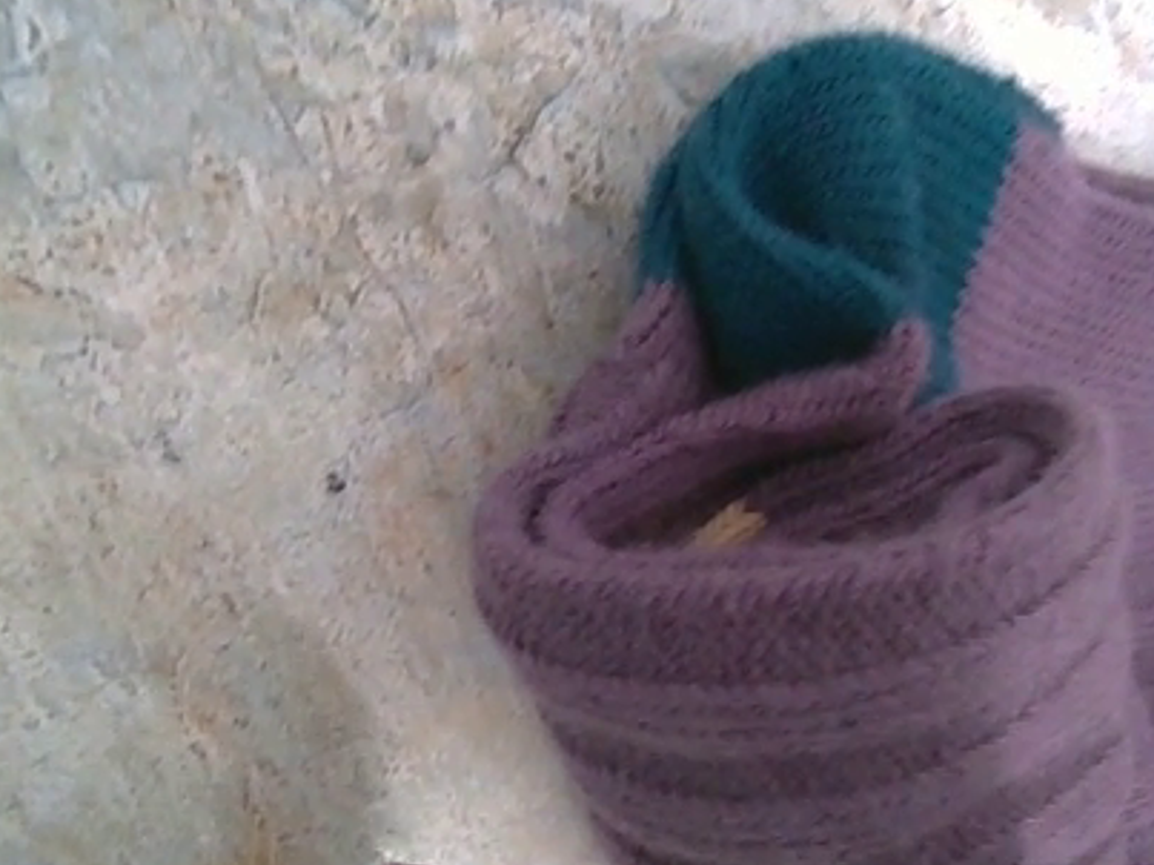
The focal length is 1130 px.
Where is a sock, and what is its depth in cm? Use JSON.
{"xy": [851, 714], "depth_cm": 8.2}
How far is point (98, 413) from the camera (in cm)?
8.1
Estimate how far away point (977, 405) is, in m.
0.094
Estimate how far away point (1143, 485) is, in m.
0.145
